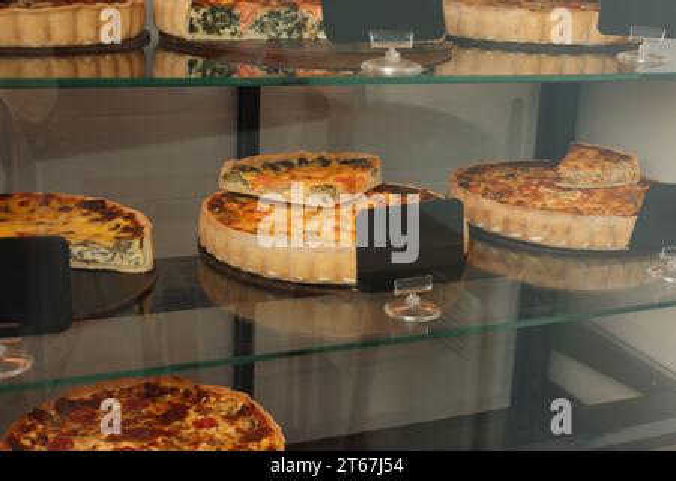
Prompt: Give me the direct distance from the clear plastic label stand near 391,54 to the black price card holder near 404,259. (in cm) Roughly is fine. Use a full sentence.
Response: Measured point to point, the clear plastic label stand near 391,54 and the black price card holder near 404,259 are 20cm apart.

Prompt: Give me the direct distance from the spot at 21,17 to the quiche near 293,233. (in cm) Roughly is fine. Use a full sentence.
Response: Measured point to point, the spot at 21,17 and the quiche near 293,233 are 33cm apart.

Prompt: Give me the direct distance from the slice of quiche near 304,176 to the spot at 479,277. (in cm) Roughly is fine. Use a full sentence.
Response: Measured point to point, the slice of quiche near 304,176 and the spot at 479,277 are 21cm apart.

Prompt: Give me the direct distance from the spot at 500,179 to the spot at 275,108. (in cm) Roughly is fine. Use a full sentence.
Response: Measured point to point, the spot at 500,179 and the spot at 275,108 are 27cm apart.

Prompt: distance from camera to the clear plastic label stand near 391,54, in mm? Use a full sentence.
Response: From the viewpoint of this photo, the clear plastic label stand near 391,54 is 1354mm away.

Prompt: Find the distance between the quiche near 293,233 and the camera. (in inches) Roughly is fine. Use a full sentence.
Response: Relative to the camera, the quiche near 293,233 sits at a depth of 56in.

